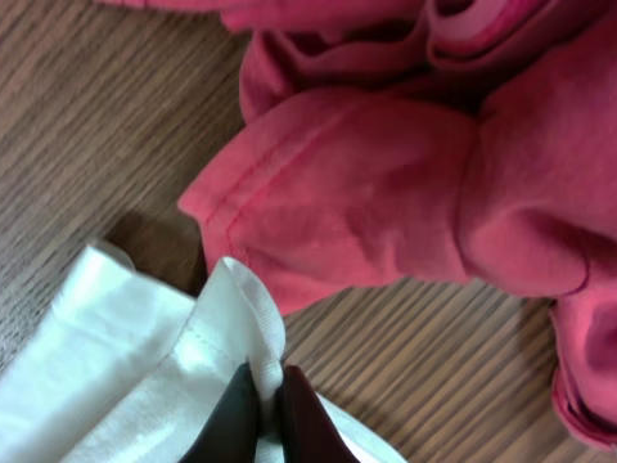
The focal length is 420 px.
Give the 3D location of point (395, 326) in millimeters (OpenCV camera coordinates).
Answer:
(32, 36, 160)

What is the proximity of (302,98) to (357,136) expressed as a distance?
0.057ft

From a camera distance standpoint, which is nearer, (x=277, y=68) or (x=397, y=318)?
(x=277, y=68)

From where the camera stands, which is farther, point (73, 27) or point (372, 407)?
point (372, 407)

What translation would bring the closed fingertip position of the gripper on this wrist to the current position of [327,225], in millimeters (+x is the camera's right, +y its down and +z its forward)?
(12, -36, 19)

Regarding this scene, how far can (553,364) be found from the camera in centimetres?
18.1

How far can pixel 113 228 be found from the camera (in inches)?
5.12

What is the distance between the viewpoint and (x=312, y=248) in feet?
0.370

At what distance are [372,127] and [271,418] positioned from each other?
65 mm

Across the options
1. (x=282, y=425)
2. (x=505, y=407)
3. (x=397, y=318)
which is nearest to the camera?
(x=282, y=425)

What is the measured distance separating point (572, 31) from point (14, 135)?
0.463 ft

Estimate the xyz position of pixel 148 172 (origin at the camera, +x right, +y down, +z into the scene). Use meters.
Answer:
(-0.051, -0.019, 0.128)

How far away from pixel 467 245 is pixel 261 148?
0.176 ft

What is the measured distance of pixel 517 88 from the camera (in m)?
0.080

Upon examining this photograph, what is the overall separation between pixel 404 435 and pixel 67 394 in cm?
13.2

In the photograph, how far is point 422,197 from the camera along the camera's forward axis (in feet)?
0.316

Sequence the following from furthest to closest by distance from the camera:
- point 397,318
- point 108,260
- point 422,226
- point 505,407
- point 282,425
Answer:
point 505,407 > point 397,318 > point 108,260 > point 422,226 > point 282,425

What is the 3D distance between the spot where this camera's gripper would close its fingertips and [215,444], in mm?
37

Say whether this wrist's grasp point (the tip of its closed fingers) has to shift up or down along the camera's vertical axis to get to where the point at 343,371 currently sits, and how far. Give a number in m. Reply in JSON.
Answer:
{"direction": "down", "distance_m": 0.019}

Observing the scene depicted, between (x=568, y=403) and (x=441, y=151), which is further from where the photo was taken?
(x=568, y=403)

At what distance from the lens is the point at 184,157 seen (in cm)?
12.9

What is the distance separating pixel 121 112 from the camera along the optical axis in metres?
0.122

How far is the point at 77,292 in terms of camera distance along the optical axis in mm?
131

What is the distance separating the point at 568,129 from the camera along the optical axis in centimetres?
7.5

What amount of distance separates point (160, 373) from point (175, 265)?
39 millimetres

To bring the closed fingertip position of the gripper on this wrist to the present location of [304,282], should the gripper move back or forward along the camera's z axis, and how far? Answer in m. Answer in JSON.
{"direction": "forward", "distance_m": 0.046}

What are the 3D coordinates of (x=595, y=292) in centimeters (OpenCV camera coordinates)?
(10.1, 2.2, 15.5)
